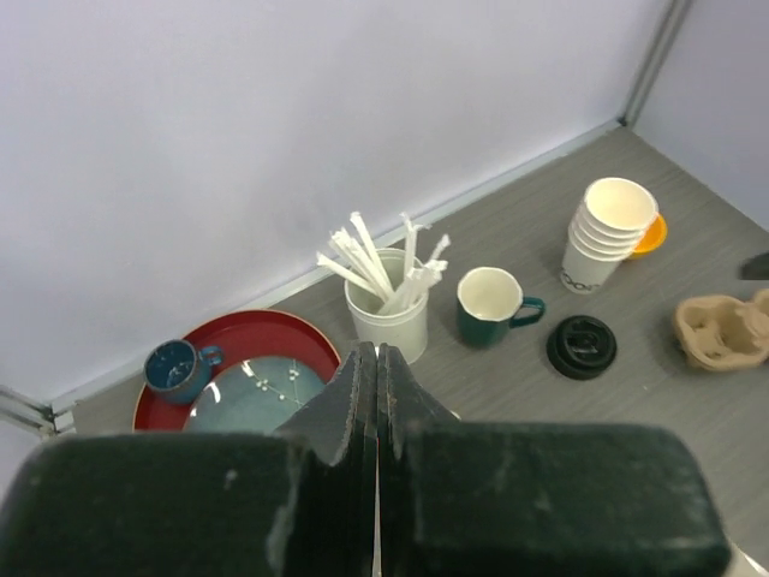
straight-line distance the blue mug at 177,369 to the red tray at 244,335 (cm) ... 10.8
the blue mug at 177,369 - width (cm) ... 8.8
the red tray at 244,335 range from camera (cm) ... 73.5
